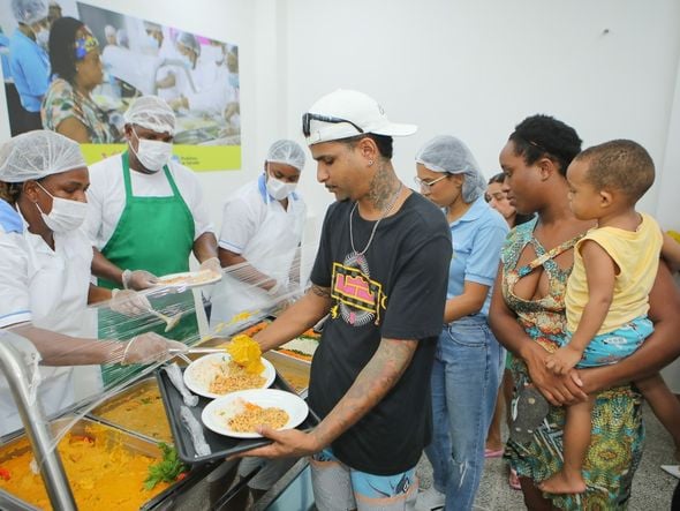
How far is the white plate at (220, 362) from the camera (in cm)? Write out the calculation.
Endpoints: (183, 382), (272, 364)
True size ~ 28.6 cm
Size in pixels = sqrt((272 - 183)**2 + (382 - 364)**2) = 91 px
Focal length ~ 450 px
Depth = focal length * true size / size in pixels = 450 * 28.6 / 91 = 141.4 cm
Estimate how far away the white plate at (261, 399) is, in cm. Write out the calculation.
Endpoints: (201, 420), (308, 407)
True size ~ 30.4 cm
Size in pixels = sqrt((308 - 201)**2 + (420 - 407)**2) = 108 px
Depth = focal length * true size / size in pixels = 450 * 30.4 / 108 = 126.7 cm
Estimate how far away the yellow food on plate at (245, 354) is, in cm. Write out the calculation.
Endpoints: (247, 334), (247, 372)
True size ~ 11.9 cm
Size in pixels = 372 - 334 = 38 px
Depth = focal length * true size / size in pixels = 450 * 11.9 / 38 = 140.9 cm
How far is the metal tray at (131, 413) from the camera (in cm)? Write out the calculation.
Endpoints: (91, 413), (166, 413)
True size ~ 25.7 cm
Size in pixels = 166 - 91 = 75 px
Depth = focal length * true size / size in pixels = 450 * 25.7 / 75 = 154.2 cm
